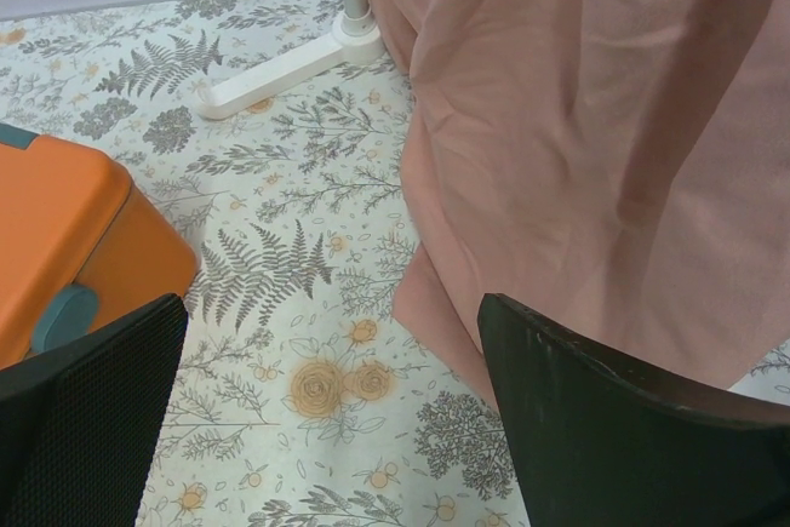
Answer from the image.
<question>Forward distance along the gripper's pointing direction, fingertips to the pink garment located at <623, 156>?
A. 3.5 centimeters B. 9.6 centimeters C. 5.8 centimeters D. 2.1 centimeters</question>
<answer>C</answer>
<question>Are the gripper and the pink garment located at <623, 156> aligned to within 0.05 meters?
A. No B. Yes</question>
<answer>A</answer>
